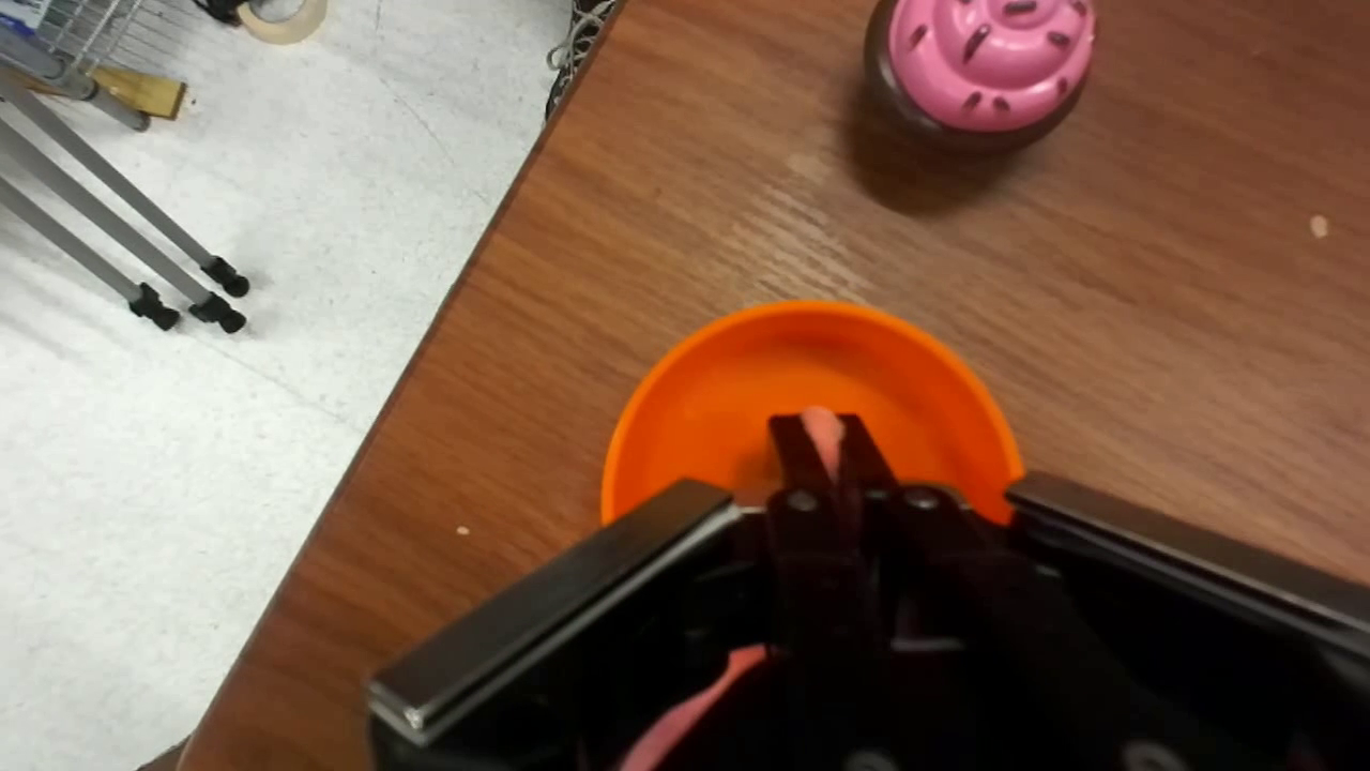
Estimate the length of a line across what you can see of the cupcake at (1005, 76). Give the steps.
True size ≈ 4.7 cm
Edges: (866, 76), (1087, 76)
Apparent size = 1087 − 866 = 221 px
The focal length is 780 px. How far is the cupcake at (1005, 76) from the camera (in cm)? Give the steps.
Distance = focal length × true size / apparent size = 780 × 4.7 / 221 = 16.6 cm
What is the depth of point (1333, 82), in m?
0.205
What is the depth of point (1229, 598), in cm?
10.1
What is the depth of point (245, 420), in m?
0.982
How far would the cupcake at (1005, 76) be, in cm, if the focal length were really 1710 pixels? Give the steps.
Distance = focal length × true size / apparent size = 1710 × 4.7 / 221 = 36.4 cm
